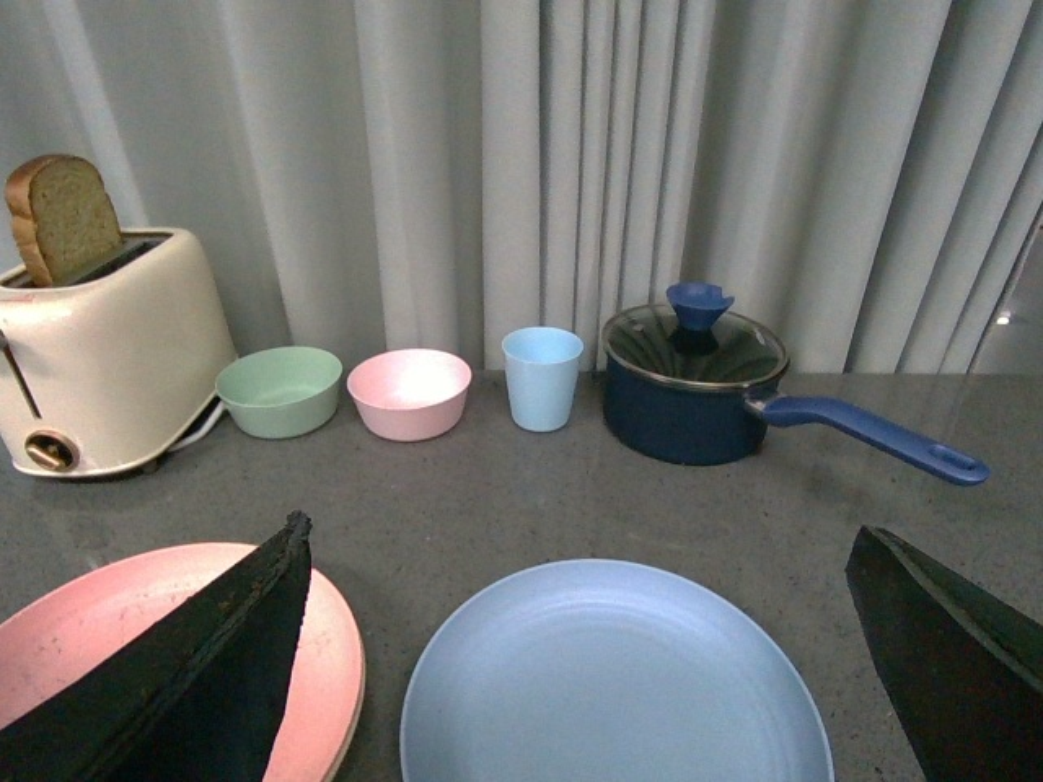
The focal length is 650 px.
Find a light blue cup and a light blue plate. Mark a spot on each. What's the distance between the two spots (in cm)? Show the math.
Light blue cup: at (533, 411), depth ≈ 60.5 cm
Light blue plate: at (580, 668), depth ≈ 39.1 cm
Offset across the image ≈ 15.4 cm
Depth offset = 60.5 - 39.1 = 21.4 cm
Straight-line distance = √(offset across the image² + depth offset²) = √(15.4² + 21.4²) = 26.4 cm
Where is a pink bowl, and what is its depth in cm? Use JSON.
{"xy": [408, 391], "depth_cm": 65.8}
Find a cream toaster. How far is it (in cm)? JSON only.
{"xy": [114, 359], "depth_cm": 50.0}
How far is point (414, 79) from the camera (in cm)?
57.1
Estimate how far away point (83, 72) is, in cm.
55.5
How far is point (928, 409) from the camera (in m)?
0.66
